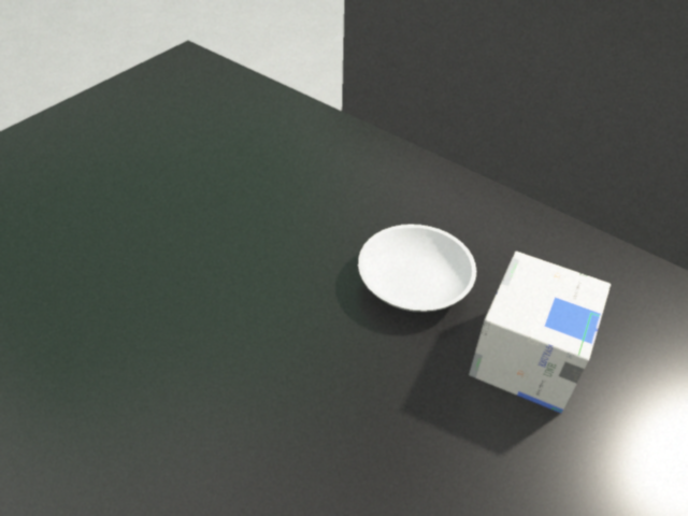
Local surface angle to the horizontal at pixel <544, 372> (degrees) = 90
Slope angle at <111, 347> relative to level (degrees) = 0
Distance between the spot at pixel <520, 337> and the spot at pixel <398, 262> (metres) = 0.15
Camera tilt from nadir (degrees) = 44
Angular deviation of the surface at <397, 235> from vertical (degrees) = 35
